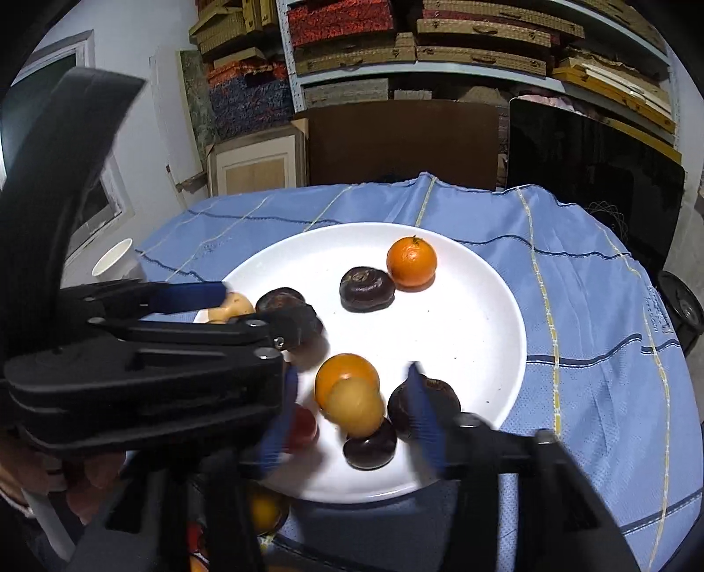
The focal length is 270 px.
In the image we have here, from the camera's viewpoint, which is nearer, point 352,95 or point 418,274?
point 418,274

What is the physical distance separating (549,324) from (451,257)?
11.2cm

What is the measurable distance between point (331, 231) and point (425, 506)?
25.8cm

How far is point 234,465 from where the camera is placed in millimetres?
60

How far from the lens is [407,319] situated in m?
0.216

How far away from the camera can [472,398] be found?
151mm

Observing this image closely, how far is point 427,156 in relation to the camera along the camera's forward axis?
3.177 ft

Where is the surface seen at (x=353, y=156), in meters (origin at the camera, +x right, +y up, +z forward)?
(0.001, 0.623, 1.060)

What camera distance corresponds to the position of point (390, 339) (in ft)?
0.671

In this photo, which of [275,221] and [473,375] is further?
[275,221]

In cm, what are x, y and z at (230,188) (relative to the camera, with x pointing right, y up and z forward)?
(-66.0, 60.2, 126.2)

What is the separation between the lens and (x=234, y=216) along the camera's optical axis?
0.454 m

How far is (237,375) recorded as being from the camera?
6.6cm

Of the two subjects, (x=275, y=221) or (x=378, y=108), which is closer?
(x=275, y=221)

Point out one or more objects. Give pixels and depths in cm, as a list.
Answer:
- white plate (474, 308): 20.5 cm
- orange (347, 374): 14.3 cm
- tan round fruit (355, 407): 12.1 cm

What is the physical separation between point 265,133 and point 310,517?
140.7cm

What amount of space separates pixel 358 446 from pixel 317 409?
0.170ft

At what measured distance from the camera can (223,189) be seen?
1282mm
